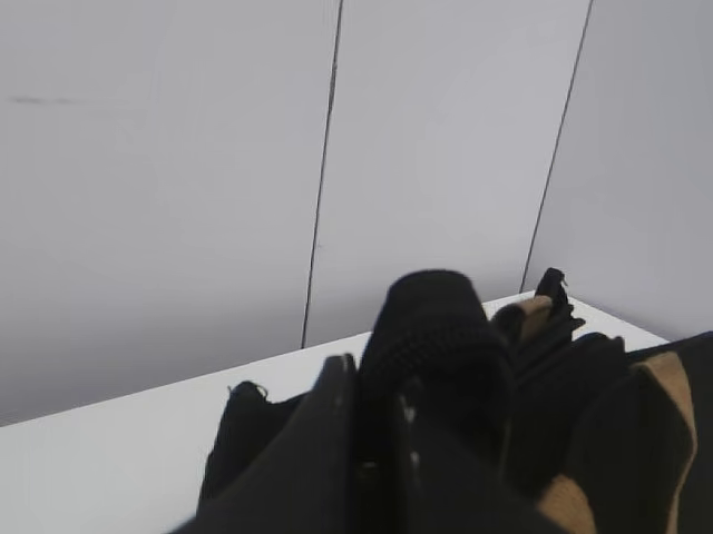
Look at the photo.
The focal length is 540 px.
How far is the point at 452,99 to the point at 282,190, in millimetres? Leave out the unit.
245
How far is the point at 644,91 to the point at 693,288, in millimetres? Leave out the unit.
261
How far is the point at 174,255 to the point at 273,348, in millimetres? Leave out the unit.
177
